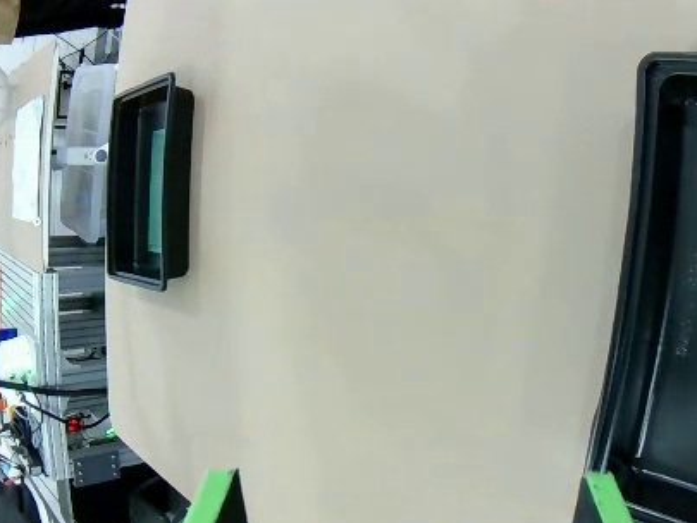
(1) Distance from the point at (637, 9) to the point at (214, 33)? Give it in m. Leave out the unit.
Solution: 0.372
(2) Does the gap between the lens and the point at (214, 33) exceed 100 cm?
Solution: no
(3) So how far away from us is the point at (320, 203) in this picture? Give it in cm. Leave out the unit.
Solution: 40.2
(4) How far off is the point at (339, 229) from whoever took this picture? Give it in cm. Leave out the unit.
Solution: 39.0
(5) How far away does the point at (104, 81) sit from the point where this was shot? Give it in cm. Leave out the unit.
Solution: 172.8
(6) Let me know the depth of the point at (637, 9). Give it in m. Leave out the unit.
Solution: 0.241
